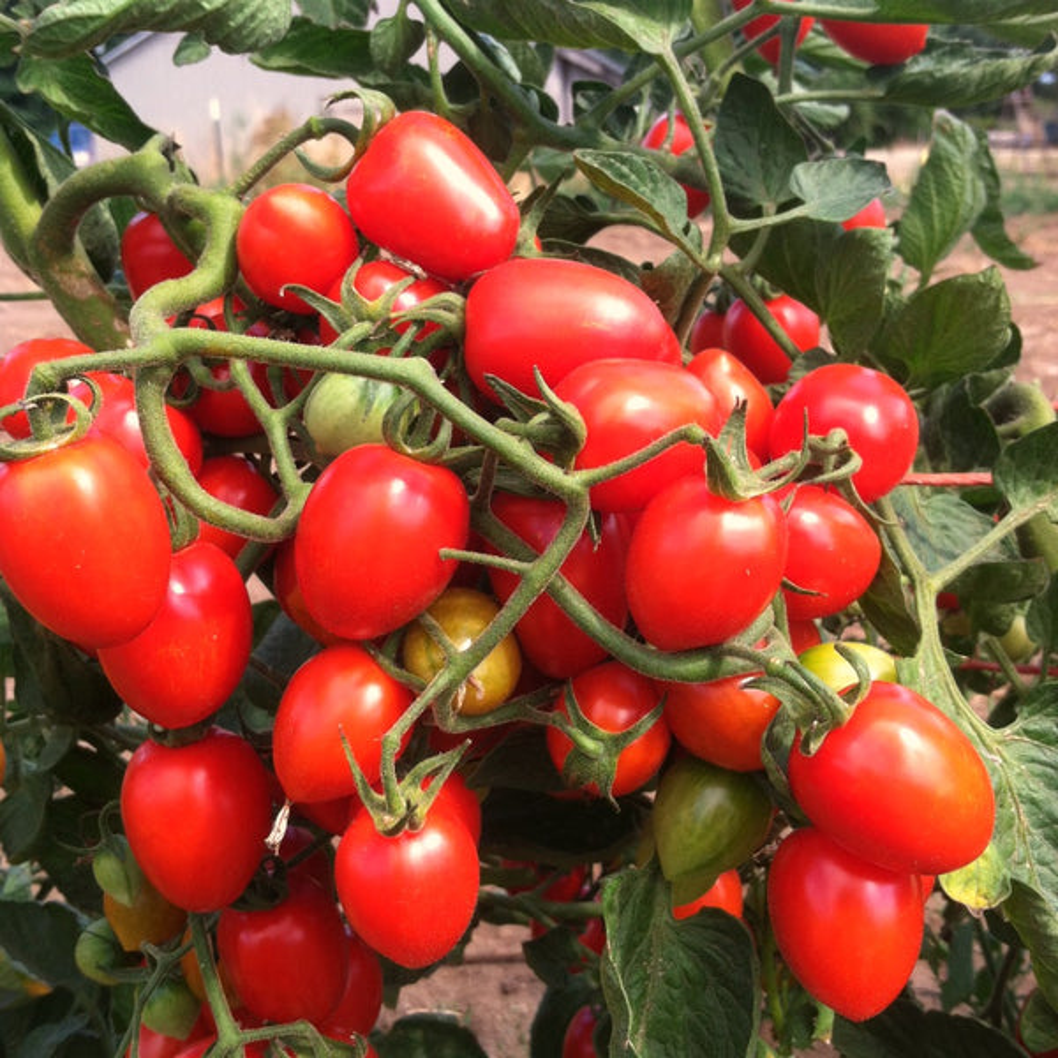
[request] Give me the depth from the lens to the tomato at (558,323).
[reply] The tomato at (558,323) lies at roughly 36.5 centimetres from the camera.
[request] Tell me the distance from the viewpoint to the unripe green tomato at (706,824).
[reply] The distance between the lens and the unripe green tomato at (706,824) is 37.4 centimetres.
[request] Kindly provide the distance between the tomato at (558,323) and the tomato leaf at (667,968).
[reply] Going straight from the tomato at (558,323) to the tomato leaf at (667,968) covers 13.8 centimetres.
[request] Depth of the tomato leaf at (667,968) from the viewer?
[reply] Looking through the camera, the tomato leaf at (667,968) is about 38.3 centimetres away.
